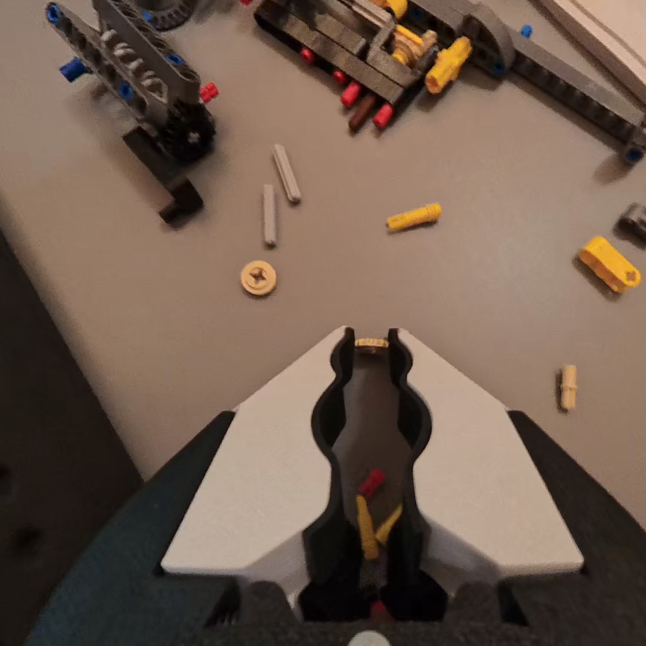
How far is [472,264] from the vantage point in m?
0.158

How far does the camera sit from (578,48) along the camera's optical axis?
7.00 inches

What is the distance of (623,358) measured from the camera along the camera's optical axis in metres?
0.141

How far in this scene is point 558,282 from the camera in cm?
15.2

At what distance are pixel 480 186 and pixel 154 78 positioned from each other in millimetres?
125

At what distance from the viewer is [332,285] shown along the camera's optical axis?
0.528ft

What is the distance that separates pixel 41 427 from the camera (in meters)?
0.138

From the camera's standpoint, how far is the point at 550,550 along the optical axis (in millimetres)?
57

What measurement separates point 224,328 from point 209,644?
120 mm

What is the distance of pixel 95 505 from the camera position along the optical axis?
0.431ft

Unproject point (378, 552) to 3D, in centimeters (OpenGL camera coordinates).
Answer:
(2.0, -7.9, -12.9)

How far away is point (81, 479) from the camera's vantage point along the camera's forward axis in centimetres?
13.4

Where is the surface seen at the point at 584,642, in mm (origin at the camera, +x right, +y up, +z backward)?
(35, -42, -45)

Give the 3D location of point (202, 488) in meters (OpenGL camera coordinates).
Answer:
(-0.022, -0.032, -0.077)
